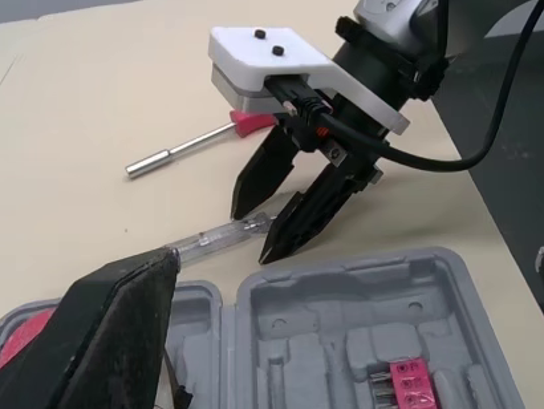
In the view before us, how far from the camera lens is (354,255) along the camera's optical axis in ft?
0.905

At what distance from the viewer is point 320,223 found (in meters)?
0.299

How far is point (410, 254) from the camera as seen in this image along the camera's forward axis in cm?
26.8

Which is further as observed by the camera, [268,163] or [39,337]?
[268,163]

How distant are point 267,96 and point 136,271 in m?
0.175

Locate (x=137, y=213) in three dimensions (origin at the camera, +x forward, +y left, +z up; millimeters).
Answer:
(356, 89, -6)

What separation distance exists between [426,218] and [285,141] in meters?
0.097

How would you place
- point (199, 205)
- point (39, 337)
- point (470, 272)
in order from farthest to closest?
point (199, 205), point (470, 272), point (39, 337)

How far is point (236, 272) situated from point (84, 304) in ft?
0.759

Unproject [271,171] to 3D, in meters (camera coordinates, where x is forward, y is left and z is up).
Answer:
(0.320, 0.000, 0.019)

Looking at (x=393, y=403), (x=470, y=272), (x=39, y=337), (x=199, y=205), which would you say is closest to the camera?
(x=39, y=337)

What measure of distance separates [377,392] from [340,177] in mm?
109

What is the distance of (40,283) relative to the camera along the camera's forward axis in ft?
1.057

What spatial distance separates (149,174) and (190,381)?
18.3cm

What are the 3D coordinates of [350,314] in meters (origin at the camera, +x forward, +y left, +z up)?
(0.260, -0.040, -0.055)

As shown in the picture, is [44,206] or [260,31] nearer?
[260,31]

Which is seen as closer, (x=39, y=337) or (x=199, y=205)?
(x=39, y=337)

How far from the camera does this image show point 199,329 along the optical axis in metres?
0.271

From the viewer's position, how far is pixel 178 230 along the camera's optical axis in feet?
1.109

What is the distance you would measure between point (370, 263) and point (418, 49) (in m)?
0.113

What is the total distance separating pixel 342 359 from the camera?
24.0 cm

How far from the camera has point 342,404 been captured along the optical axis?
22.5 centimetres

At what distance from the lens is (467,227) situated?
0.991 feet
